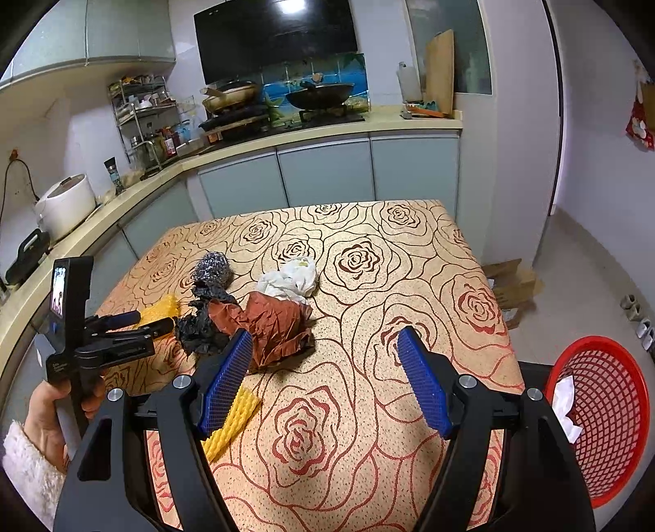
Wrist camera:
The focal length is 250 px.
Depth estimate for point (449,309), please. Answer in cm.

Estimated at 24.2 cm.

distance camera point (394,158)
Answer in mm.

Point (394,158) sits about 891 mm away.

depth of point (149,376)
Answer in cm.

I'd estimate 22.3 cm.

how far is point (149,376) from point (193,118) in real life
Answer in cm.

It comes to 153.3 cm.

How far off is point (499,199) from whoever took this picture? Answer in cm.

69.6 cm, roughly.

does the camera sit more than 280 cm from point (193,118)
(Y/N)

N.

